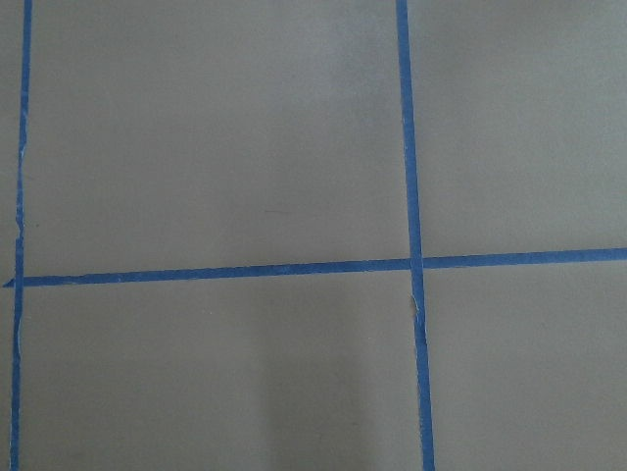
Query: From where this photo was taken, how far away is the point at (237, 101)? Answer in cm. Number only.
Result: 44.6
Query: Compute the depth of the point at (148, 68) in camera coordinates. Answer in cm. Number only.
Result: 46.4
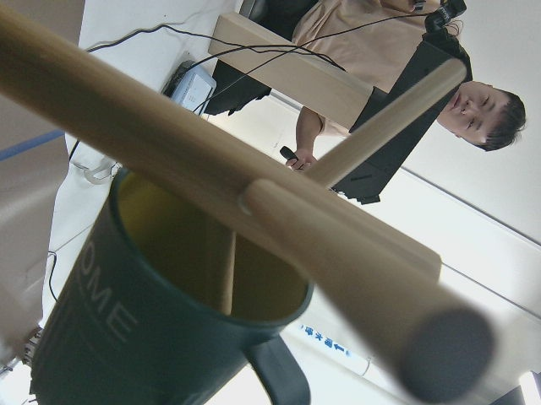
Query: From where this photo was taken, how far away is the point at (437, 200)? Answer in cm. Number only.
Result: 229.3
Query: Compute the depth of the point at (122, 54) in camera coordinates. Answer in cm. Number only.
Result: 63.3
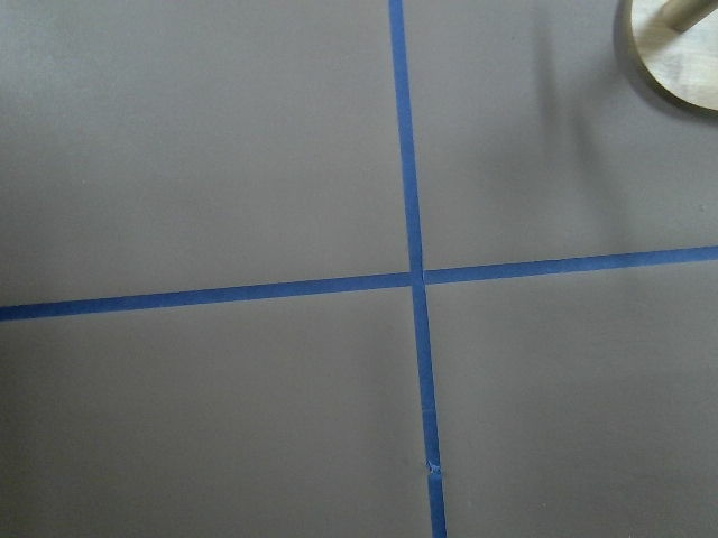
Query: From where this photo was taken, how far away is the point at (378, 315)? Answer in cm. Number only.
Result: 36.0
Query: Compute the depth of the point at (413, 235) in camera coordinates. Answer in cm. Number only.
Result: 36.1
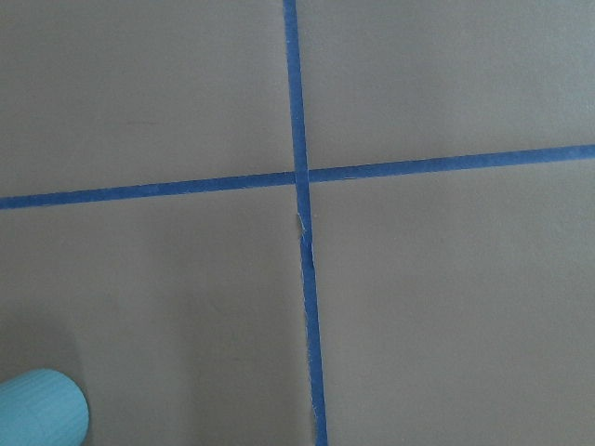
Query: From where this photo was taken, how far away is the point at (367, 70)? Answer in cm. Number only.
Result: 33.1
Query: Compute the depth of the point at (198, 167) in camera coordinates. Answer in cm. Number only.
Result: 34.3
